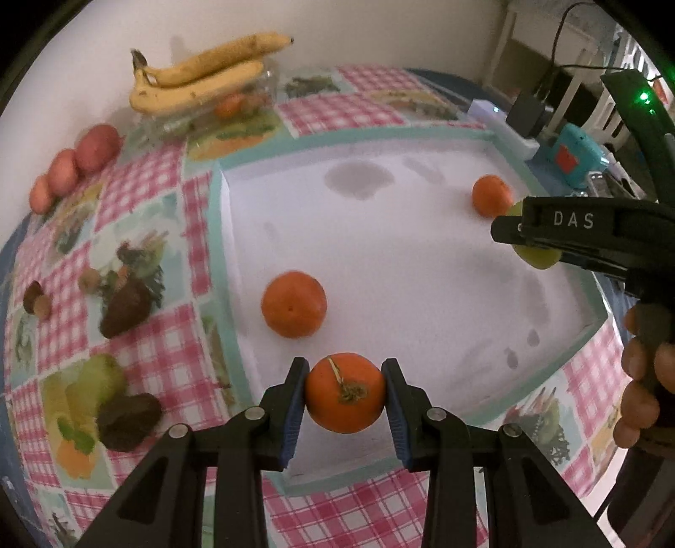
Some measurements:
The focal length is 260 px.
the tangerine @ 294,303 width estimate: 3 centimetres
